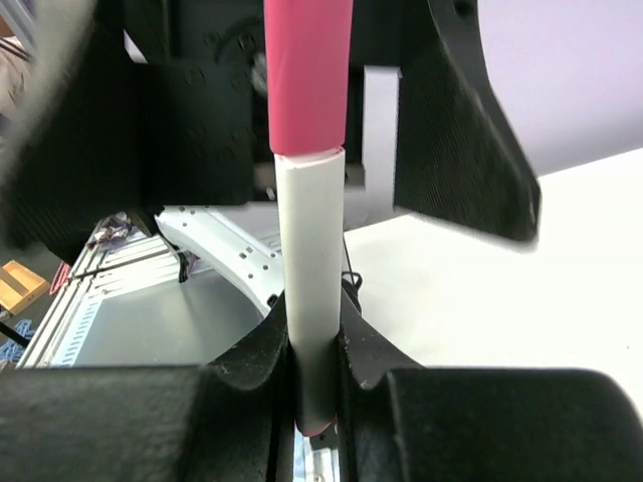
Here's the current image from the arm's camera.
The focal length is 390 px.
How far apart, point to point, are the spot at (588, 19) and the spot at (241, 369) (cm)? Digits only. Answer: 71
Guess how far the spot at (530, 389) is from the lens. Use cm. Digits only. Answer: 3
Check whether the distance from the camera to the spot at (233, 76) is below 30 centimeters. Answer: Yes.
